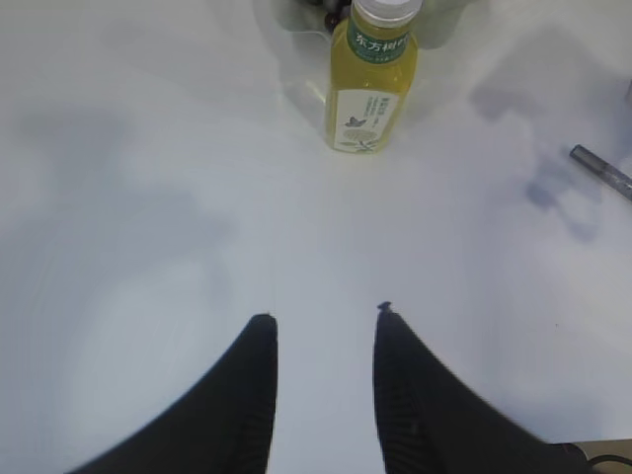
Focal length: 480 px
Depth to the point at (308, 322), please. Report lengths in inches.
Answer:
Around 16.9 in
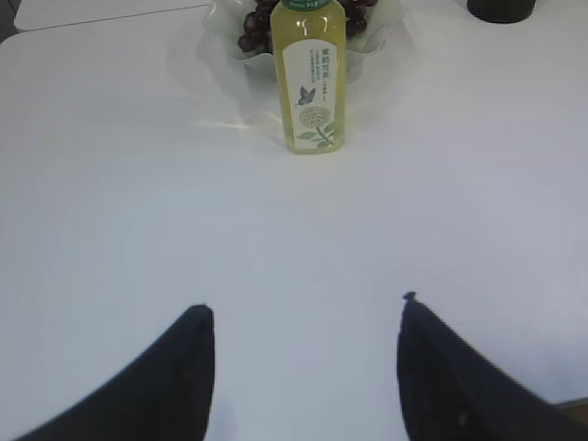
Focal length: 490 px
Depth to the point at (519, 266), please. Report lengths in inches.
Answer:
Around 15.5 in
